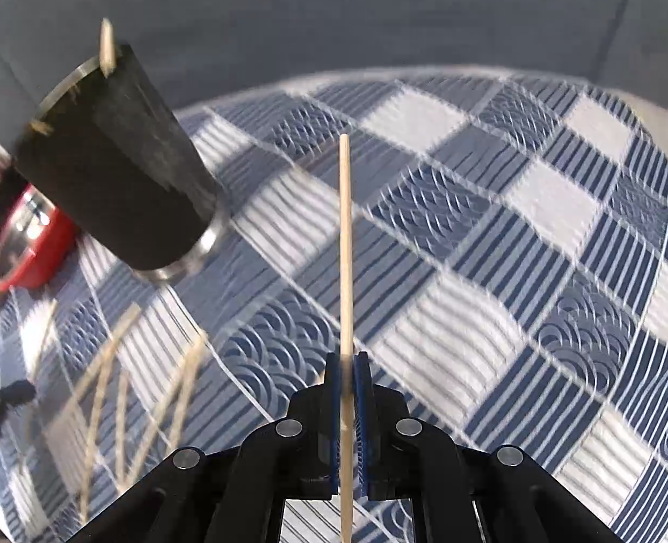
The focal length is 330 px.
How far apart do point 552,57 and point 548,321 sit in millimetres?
304

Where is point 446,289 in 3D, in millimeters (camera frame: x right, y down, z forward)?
(73, 12, 207)

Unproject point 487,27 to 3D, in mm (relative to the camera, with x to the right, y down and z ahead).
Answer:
(155, -252, 244)

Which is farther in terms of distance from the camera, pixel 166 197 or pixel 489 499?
pixel 166 197

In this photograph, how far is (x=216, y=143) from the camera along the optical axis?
319 mm

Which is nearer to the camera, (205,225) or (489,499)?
(489,499)

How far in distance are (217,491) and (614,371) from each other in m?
0.237

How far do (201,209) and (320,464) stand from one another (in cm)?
21.0

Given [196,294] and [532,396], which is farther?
[196,294]

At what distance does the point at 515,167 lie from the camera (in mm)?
239

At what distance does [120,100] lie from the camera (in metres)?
0.136

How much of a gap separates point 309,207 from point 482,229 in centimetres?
13.2

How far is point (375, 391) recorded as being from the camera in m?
0.097

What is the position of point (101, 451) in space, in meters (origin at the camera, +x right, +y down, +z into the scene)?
(-0.195, 0.148, 0.194)

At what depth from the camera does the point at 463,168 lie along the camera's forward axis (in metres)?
0.247

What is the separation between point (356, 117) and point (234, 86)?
16.3 cm

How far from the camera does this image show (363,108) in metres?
0.299

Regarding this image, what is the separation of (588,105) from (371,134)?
25.9 cm

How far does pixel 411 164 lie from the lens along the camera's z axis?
0.257 m

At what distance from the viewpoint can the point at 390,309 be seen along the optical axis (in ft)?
0.683

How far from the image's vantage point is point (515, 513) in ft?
0.147

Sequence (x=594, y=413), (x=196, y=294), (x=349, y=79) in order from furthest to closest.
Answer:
(x=349, y=79) → (x=196, y=294) → (x=594, y=413)

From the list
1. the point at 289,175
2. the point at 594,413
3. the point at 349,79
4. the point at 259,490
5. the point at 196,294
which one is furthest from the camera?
the point at 349,79
